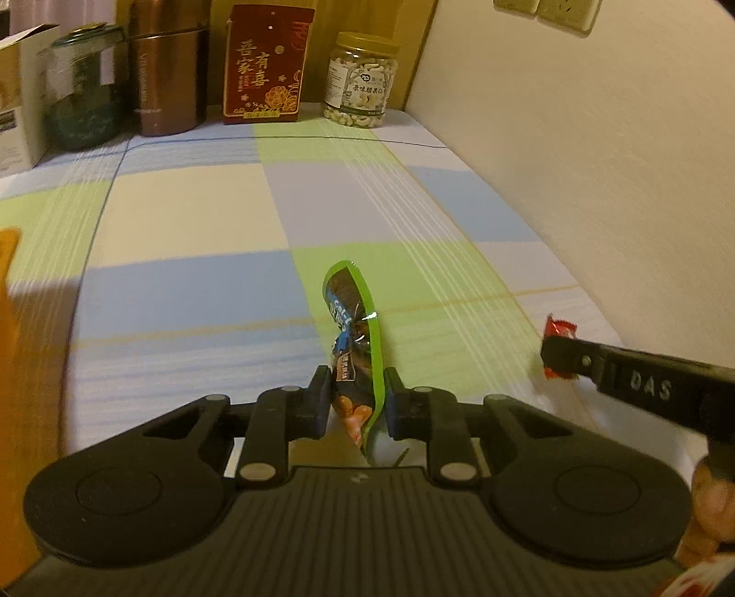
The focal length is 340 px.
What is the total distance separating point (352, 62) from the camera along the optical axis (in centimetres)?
39.7

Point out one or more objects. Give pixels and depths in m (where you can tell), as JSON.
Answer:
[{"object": "checked tablecloth", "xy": [194, 220], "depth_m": 0.264}, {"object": "green-edged snack packet", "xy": [356, 353], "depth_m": 0.146}, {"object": "cream wall", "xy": [596, 160], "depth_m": 0.279}, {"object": "dark green jar", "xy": [84, 87]}, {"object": "red carton", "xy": [266, 64], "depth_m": 0.355}, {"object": "brown canister", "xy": [168, 72], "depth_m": 0.306}]

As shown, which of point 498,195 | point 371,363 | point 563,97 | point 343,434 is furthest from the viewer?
point 498,195

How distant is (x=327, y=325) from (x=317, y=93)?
440 millimetres

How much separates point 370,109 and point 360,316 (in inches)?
15.88

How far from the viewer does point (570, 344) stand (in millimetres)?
159

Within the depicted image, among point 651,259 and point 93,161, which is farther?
point 93,161

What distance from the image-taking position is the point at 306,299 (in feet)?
0.762

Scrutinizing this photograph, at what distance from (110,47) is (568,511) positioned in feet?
1.707

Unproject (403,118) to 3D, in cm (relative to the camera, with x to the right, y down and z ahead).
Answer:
(7.9, -30.0, 54.0)

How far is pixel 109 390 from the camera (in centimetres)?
15.4

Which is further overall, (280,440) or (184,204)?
(184,204)

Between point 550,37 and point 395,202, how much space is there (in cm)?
29.4

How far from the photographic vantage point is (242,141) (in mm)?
375

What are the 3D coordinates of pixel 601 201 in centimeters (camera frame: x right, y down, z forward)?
(25.6, -9.4, 28.5)

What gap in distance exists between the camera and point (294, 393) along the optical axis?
0.104 meters

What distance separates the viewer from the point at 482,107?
414 mm

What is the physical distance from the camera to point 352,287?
16.2 cm
